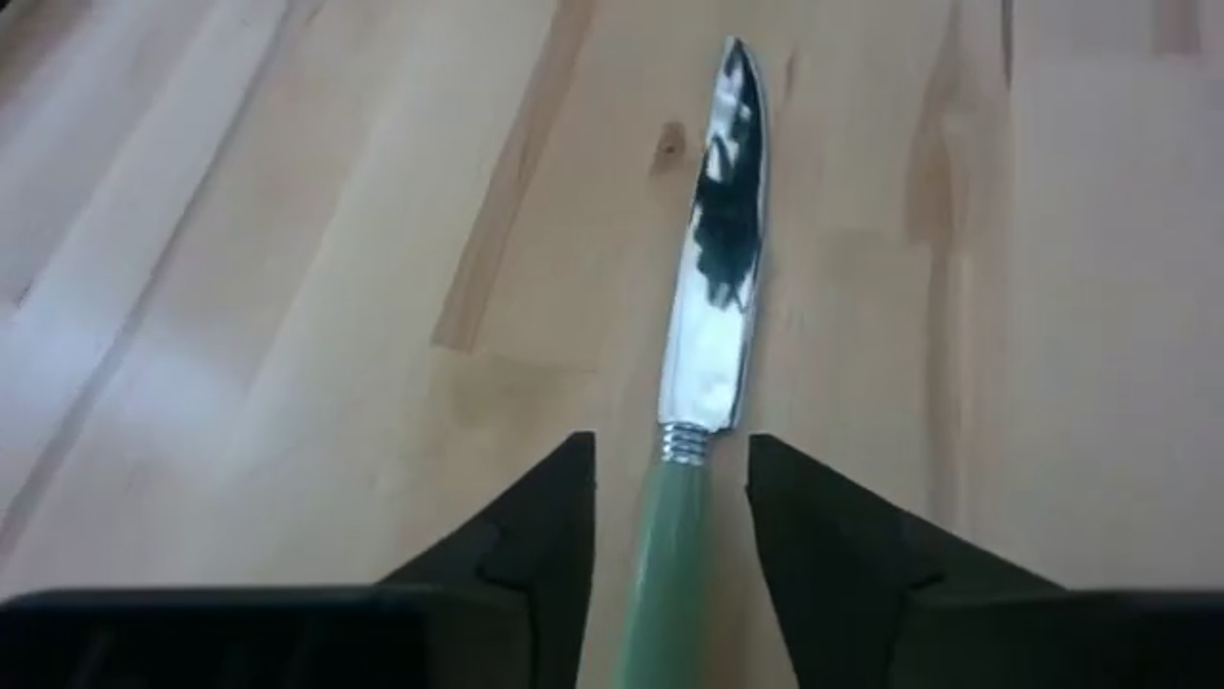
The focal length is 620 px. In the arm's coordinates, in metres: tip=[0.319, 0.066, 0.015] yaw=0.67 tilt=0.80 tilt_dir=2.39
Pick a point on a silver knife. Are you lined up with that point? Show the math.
Silver knife: pixel (699, 383)
Where the gripper would land if lowered vertically: (683, 486)
Gap right in the picture ≈ 0.005 m
Gap up in the picture ≈ 0.022 m
Picture right, in the arm's axes = (cos(yaw), sin(yaw)) = (cos(0.67), sin(0.67)) = (0.784, 0.621)
Picture up, in the arm's axes = (-sin(yaw), cos(yaw)) = (-0.621, 0.784)
Move = gap right × picture right + gap up × picture up = 0.005 × (0.784, 0.621) + 0.022 × (-0.621, 0.784) = (-0.010, 0.020) m
New position = tip + move = (0.319, 0.066) + (-0.010, 0.020) = (0.309, 0.086) m
Distance to move = √((-0.010)² + 0.020²) = 0.022 m
Lined up (within 0.02 m)? 0.022 ≥ 0.02, so no
